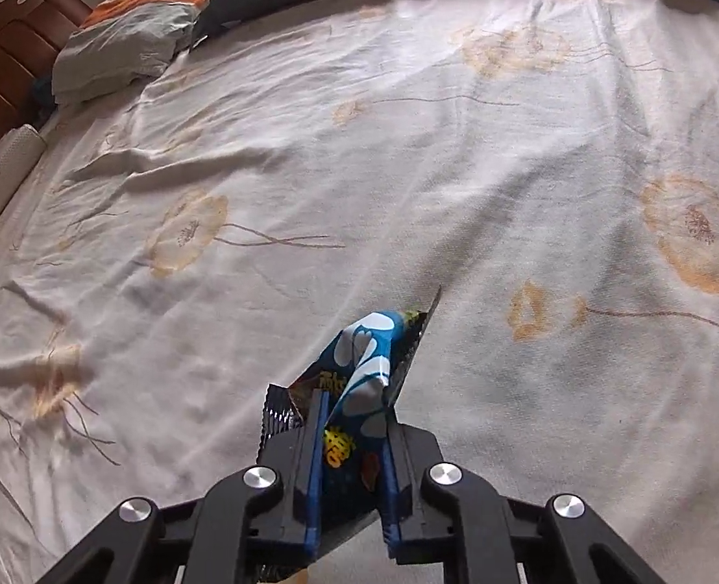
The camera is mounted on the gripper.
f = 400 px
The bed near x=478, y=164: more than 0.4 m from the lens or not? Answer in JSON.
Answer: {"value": false}
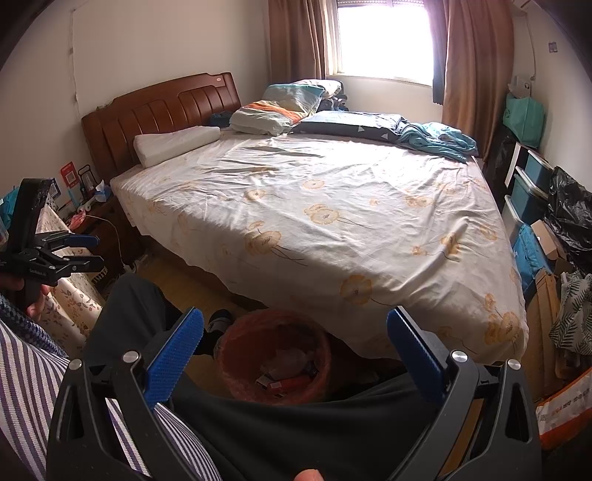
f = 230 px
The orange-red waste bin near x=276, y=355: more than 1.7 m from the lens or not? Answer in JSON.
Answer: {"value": false}
